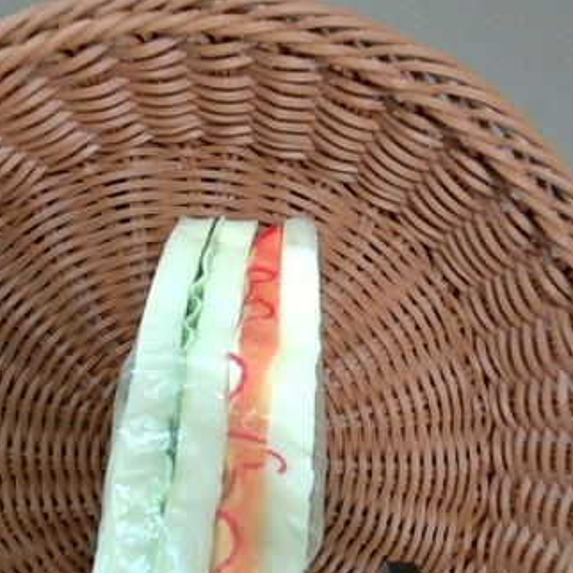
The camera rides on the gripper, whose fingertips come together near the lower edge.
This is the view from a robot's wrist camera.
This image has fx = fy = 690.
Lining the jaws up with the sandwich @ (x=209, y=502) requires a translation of 0.6cm to the right and 1.8cm up.
